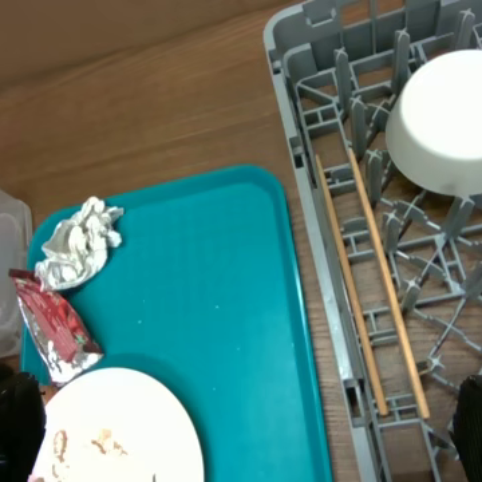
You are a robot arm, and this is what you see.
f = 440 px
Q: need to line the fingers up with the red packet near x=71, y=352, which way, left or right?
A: left
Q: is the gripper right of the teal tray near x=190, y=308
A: yes
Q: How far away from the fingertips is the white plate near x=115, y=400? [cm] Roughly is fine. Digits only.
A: 36
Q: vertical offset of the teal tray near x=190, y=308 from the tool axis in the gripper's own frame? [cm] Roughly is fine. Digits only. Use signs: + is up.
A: -17
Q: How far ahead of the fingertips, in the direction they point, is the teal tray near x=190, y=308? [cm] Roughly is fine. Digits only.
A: 29
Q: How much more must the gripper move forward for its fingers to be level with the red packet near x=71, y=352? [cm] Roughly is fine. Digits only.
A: 26
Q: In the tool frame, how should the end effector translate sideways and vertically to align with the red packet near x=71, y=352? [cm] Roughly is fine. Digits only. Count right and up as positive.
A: (-17, -20)
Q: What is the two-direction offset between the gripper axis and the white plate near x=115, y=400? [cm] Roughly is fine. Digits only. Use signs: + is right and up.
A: (-13, -24)
